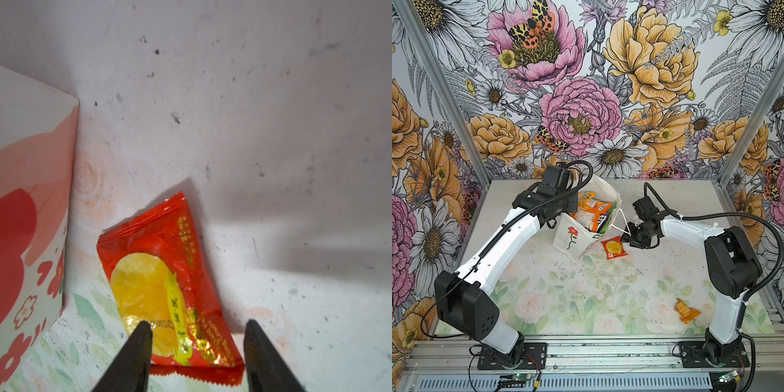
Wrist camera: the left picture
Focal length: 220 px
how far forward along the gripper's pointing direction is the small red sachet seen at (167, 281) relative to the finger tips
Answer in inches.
1.3 in
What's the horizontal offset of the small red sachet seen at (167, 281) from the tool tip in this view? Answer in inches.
left 0.6 in
